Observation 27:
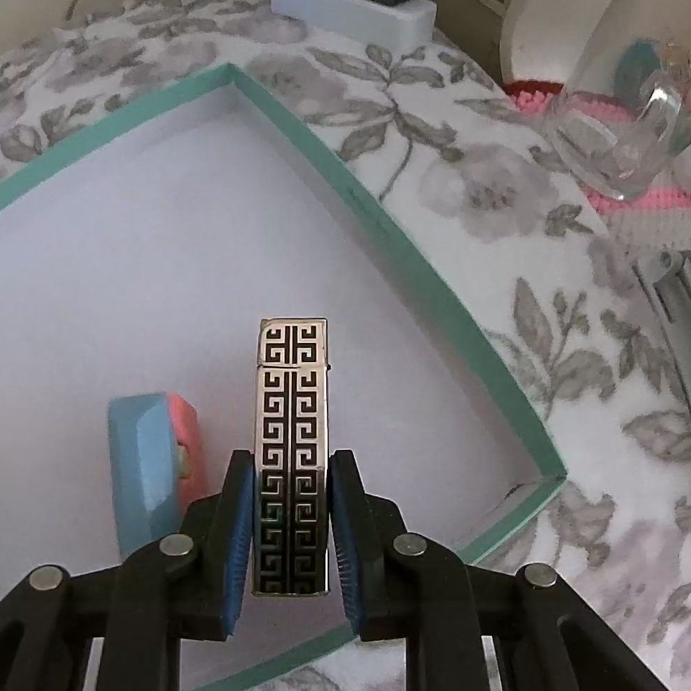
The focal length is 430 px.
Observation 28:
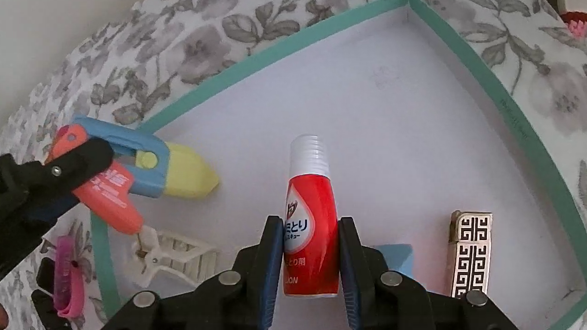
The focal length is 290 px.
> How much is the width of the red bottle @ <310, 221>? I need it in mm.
21 mm.
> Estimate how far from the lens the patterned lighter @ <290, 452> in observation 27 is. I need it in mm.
114 mm.
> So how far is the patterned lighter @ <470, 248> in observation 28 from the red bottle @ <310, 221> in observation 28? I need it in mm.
82 mm.
